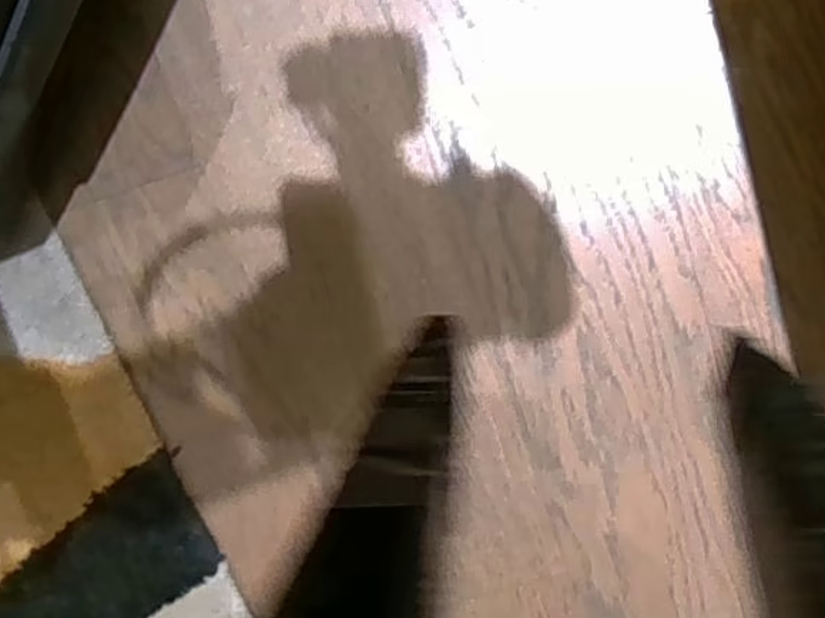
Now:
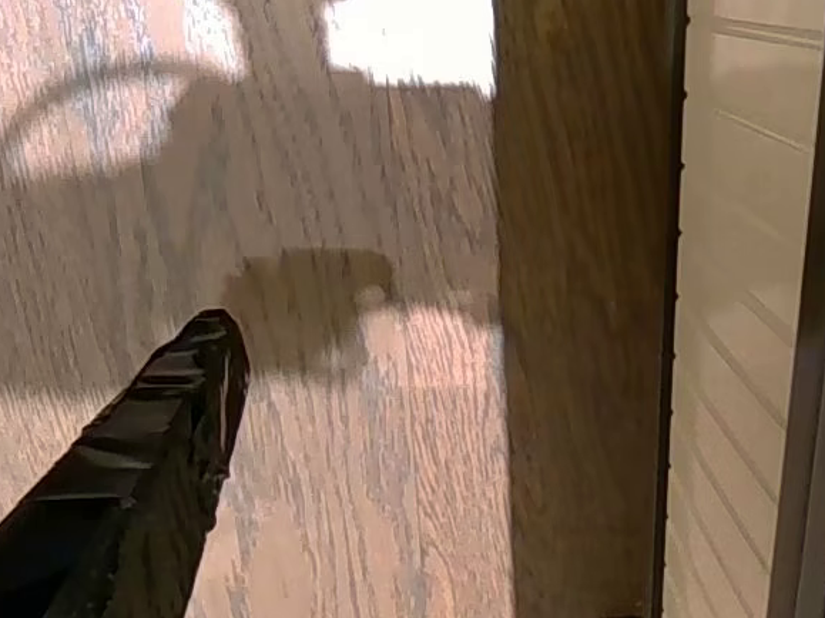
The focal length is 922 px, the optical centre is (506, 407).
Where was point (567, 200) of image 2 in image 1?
[804, 172]
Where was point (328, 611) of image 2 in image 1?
[681, 538]
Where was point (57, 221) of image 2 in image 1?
[451, 278]
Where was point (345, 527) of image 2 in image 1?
[683, 465]
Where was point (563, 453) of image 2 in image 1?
out of view
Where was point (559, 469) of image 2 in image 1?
out of view
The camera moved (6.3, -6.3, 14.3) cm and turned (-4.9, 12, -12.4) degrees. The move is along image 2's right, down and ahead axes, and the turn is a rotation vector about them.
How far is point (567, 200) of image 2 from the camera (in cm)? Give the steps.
In image 1: (804, 172)
Lens distortion: small
Corrected for the turn = (804, 172) rotated by (4.9, -12, 12.4) degrees = (657, 148)
Shift in x = 657 - 567 = 90 px
Pixels from centre = 657 - 506 = 151 px
Depth = (focal length · move right - pixels from centre · move ahead) / shift = (922 · 6.3 - 151 · 14.3) / 90 = (5808.6 - 2159.3) / 90 = 3649.3 / 90 = 40.5 cm
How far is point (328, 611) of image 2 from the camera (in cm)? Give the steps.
In image 1: (681, 538)
Lens distortion: small
Corrected for the turn = (681, 538) rotated by (4.9, -12, 12.4) degrees = (464, 470)
Shift in y = 470 - 611 = -141 px
Pixels from centre = 470 - 407 = 63 px
Depth = (focal length · move down - pixels from centre · move ahead) / shift = (922 · (-6.3) - 63 · 14.3) / (-141) = (-5808.6 - 900.9) / (-141) = -6709.5 / (-141) = 47.6 cm
